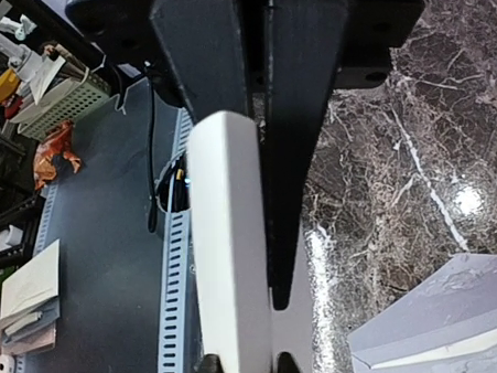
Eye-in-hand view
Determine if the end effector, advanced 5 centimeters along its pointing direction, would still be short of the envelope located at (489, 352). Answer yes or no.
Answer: yes
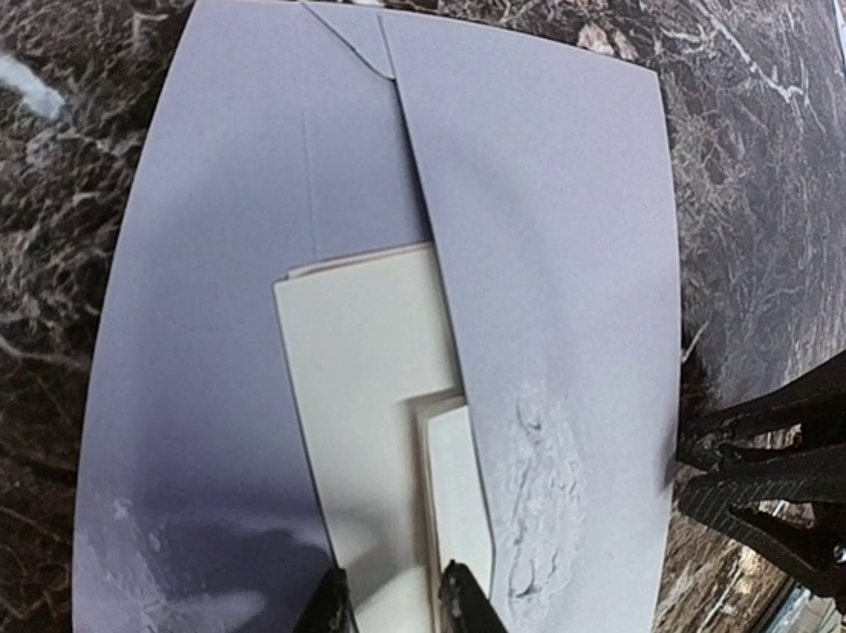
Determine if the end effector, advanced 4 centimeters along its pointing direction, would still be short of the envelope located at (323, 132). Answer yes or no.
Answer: no
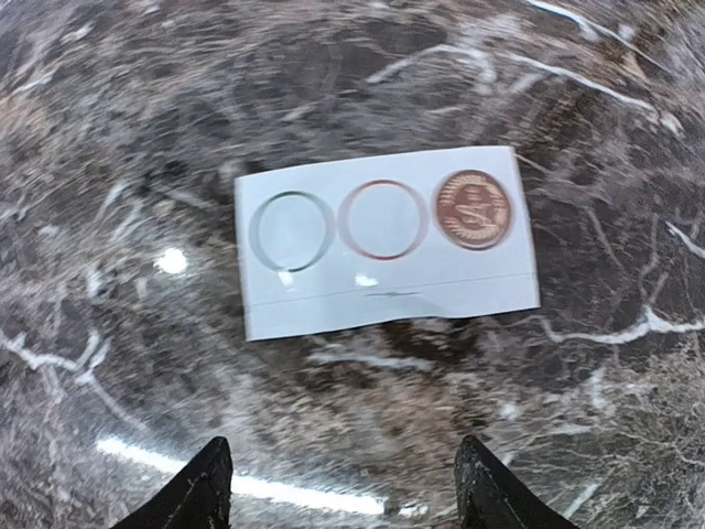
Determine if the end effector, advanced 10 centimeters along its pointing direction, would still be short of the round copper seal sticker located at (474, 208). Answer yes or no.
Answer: no
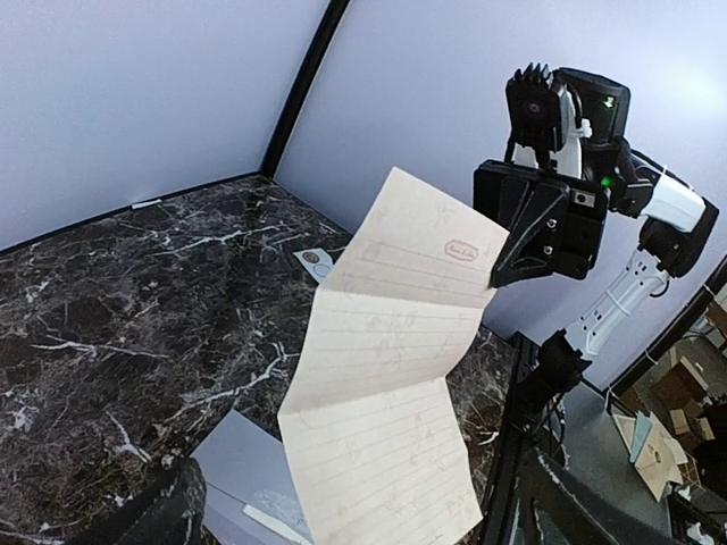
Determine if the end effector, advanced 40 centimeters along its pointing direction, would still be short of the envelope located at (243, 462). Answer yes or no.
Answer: no
